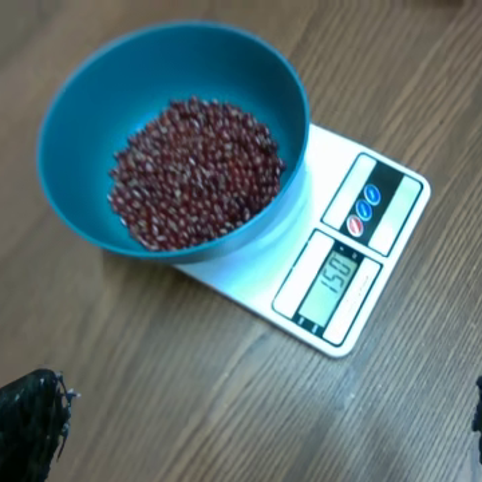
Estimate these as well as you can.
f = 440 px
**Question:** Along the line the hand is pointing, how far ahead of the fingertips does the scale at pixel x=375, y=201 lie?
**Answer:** Approximately 23.3 centimeters.

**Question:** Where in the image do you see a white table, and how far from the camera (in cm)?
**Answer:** This photo doesn't show any white table.

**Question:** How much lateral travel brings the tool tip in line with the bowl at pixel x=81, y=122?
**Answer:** From here, 13.4 centimeters left.

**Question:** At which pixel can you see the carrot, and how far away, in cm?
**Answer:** I can't answer that: there isn't a carrot in the photo.

